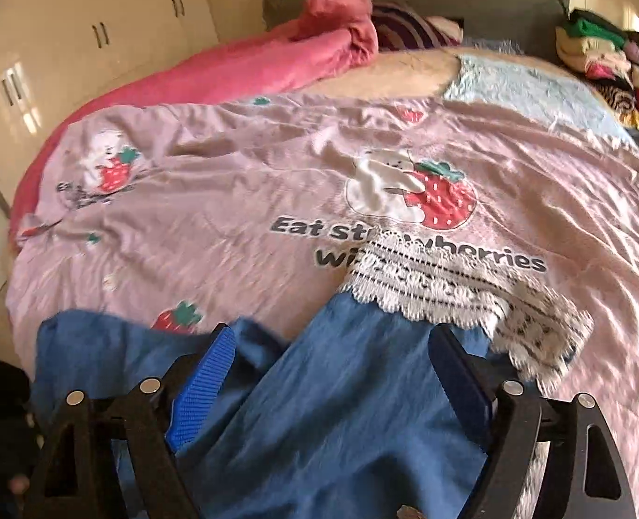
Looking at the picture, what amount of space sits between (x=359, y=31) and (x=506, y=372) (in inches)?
42.59

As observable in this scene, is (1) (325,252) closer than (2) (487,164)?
Yes

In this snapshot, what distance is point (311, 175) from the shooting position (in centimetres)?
33.9

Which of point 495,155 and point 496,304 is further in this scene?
point 495,155

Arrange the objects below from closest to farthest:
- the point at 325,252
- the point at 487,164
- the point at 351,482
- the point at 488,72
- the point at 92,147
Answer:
the point at 351,482
the point at 325,252
the point at 487,164
the point at 92,147
the point at 488,72

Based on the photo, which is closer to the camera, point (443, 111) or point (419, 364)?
point (419, 364)

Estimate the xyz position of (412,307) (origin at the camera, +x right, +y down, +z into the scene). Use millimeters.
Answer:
(67, 35, 198)

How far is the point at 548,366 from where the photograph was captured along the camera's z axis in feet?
0.455

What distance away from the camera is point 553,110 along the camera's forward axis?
46.5cm

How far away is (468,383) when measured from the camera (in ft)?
0.241

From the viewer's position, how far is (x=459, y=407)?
0.076 metres

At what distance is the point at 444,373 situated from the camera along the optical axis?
0.091 metres

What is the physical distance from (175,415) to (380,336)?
14.7cm

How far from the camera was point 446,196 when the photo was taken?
11.12 inches

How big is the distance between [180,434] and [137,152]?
1.961 ft

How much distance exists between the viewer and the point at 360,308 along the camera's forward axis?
20.6 centimetres

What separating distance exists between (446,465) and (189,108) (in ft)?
2.170

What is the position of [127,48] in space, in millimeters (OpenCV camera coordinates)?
(-1527, -1634, 1408)

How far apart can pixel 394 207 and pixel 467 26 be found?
177.9 cm

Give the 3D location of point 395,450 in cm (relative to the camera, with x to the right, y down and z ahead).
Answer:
(4.2, 10.9, 13.4)

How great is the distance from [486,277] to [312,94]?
510 millimetres

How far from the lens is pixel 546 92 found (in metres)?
0.552

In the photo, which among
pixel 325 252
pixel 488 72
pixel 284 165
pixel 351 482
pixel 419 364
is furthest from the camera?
pixel 488 72
